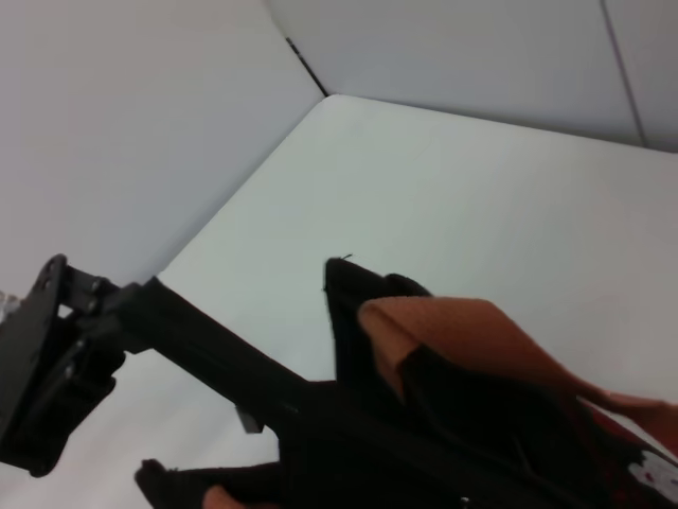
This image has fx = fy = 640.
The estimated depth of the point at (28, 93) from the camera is 60.8 centimetres.
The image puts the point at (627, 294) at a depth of 39.6 centimetres.
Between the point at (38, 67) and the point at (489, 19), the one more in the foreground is the point at (489, 19).
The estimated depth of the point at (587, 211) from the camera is 45.1 centimetres.
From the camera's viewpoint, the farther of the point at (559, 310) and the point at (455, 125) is the point at (455, 125).
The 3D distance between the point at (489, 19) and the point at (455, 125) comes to 12.6 centimetres.
